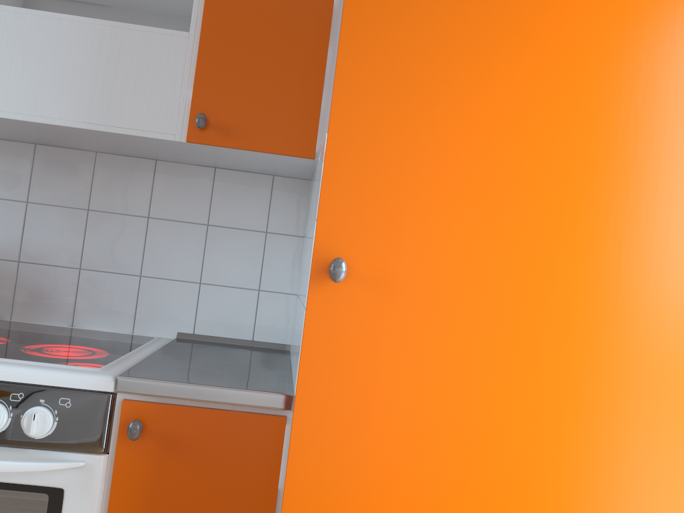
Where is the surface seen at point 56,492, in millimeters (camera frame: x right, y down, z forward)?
(-535, 485, 1182)

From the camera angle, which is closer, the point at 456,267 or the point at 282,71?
the point at 456,267

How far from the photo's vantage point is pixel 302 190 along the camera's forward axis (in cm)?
191

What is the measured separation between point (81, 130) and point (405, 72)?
0.96 metres

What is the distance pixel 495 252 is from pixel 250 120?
0.81m

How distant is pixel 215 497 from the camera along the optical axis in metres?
1.20

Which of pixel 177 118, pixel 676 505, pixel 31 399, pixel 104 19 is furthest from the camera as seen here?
pixel 104 19

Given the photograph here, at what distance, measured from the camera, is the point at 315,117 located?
155cm

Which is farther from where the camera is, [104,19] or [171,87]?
[104,19]

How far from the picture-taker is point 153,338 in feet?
5.86

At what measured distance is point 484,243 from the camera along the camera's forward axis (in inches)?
38.3

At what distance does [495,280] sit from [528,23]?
0.43 meters

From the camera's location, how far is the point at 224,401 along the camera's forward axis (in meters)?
1.21

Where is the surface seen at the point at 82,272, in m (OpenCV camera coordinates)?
(-0.75, 0.07, 1.85)

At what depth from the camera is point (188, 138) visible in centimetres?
153

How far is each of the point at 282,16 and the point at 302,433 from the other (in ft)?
3.58

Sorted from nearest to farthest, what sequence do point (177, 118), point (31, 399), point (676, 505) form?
point (676, 505) → point (31, 399) → point (177, 118)

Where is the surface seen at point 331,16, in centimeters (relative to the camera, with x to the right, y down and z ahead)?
(2, -62, 157)

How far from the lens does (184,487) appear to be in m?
1.20

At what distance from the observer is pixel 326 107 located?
4.94 feet

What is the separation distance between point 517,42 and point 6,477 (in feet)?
4.11

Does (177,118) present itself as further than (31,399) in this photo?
Yes

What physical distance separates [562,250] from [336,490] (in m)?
0.54
